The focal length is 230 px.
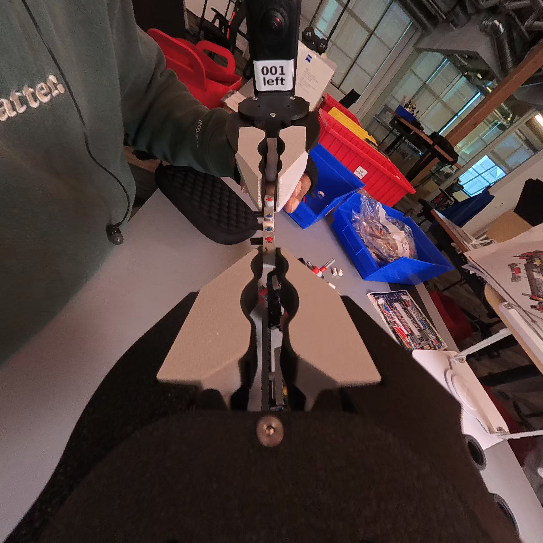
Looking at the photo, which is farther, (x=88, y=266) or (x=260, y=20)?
(x=88, y=266)

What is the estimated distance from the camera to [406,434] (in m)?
0.052

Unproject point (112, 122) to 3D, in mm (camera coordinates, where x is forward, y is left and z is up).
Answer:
(226, 158, 148)

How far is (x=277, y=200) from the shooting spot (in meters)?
0.176

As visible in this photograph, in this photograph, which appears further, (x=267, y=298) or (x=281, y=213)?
(x=281, y=213)

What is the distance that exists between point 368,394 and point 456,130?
16.856 ft

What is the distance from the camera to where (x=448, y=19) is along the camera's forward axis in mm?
4446

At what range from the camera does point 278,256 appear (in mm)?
124

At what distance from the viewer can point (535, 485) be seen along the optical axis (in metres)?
1.250

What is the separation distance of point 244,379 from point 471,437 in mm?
476

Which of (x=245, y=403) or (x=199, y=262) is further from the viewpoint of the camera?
(x=199, y=262)

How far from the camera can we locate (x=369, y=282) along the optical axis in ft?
1.779

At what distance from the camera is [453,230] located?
1859 millimetres

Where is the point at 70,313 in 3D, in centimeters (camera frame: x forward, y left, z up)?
(21.0, 18.5, -3.9)

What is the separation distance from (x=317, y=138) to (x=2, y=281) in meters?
0.263

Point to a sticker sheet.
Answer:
(408, 320)

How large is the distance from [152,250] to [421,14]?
7.823 meters

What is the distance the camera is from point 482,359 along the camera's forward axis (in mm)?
2257
